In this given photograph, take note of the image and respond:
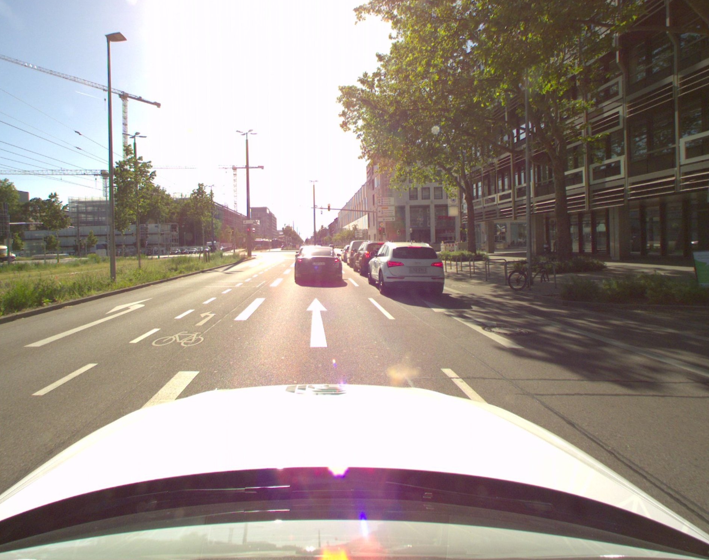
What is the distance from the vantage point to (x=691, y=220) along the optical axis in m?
23.0

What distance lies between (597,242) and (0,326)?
105ft

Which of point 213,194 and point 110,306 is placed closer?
point 110,306

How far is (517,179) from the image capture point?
3189 centimetres

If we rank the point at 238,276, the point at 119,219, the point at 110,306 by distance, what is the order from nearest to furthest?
the point at 110,306 → the point at 238,276 → the point at 119,219

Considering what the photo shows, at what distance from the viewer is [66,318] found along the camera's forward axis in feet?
22.6

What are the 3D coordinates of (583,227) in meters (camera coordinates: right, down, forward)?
(19.62, -4.68, 34.36)

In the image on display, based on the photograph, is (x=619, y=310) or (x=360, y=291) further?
(x=360, y=291)

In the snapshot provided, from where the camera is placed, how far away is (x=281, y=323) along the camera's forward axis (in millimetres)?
6926

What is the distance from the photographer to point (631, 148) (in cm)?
2084

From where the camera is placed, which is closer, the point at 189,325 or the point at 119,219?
the point at 189,325

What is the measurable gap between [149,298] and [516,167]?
27979 mm

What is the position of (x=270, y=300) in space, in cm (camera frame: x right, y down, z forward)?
(-236, 54, 982)

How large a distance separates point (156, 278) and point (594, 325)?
1392 cm

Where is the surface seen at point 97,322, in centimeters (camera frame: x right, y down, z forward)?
(-509, 83, 669)

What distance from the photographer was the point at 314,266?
47.0 feet

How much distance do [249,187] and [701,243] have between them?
36.9 meters

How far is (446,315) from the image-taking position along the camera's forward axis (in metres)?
8.19

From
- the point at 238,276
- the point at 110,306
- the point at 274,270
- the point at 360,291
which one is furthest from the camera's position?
the point at 274,270

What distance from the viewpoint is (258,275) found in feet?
56.4

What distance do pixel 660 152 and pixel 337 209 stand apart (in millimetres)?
27570

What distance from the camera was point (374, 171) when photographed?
2959 centimetres

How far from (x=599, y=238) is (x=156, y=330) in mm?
33308
